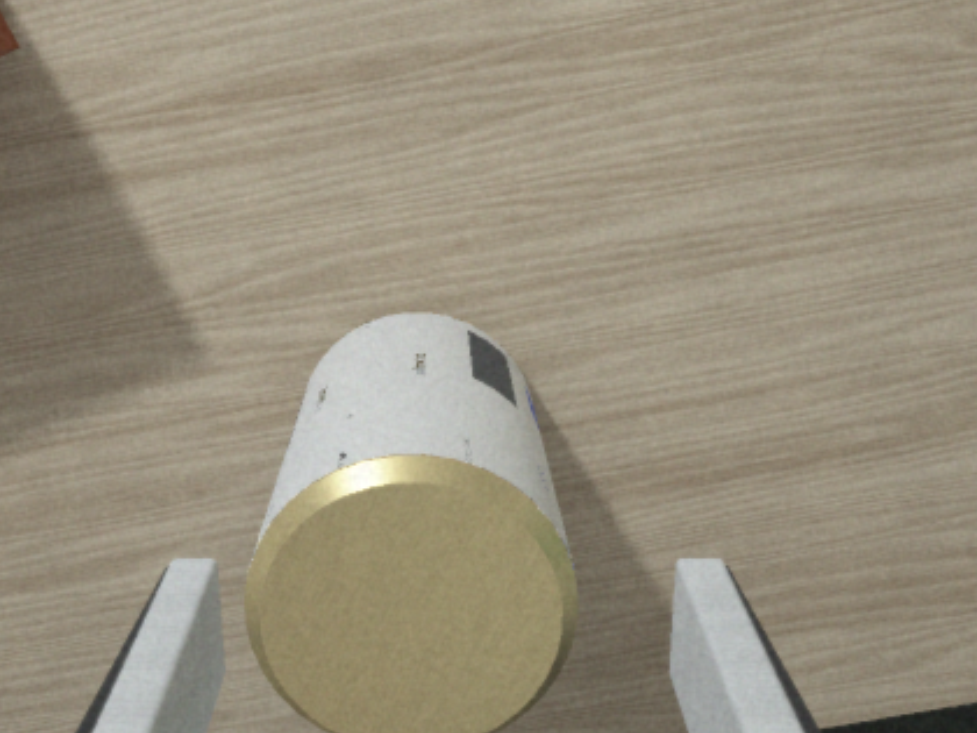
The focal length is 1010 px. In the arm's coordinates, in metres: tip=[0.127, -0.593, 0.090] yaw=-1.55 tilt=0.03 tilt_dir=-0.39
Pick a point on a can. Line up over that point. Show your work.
Can: pixel (412, 543)
Going straight down, the gripper lands at: (438, 301)
Gap right in the picture ≈ -0.005 m
Gap up in the picture ≈ -0.020 m
Picture right, in the arm's axes = (cos(yaw), sin(yaw)) = (cos(-1.55), sin(-1.55)) = (0.021, -1.000)
Picture up, in the arm's axes = (-sin(yaw), cos(yaw)) = (1.000, 0.021)
Move = gap right × picture right + gap up × picture up = -0.005 × (0.021, -1.000) + (-0.020) × (1.000, 0.021) = (-0.020, 0.005) m
Goal = tip + move = (0.127, -0.593) + (-0.020, 0.005) = (0.107, -0.588) m
Distance to move = √((-0.020)² + 0.005²) = 0.021 m
Already lined up (within 0.02 m)? 0.021 ≥ 0.02, so no
